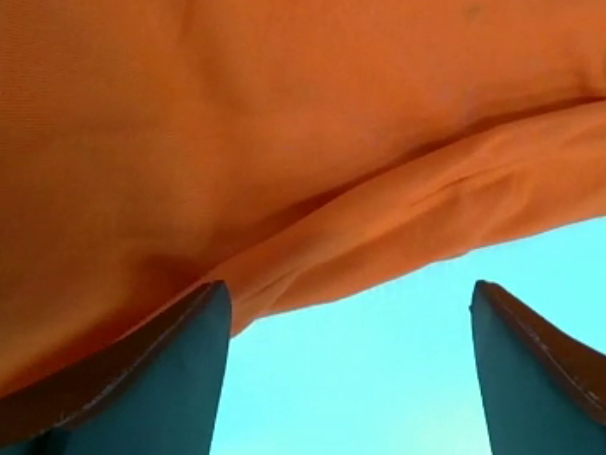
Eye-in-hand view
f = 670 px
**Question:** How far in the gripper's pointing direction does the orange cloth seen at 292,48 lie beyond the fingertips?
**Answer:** 0.068 metres

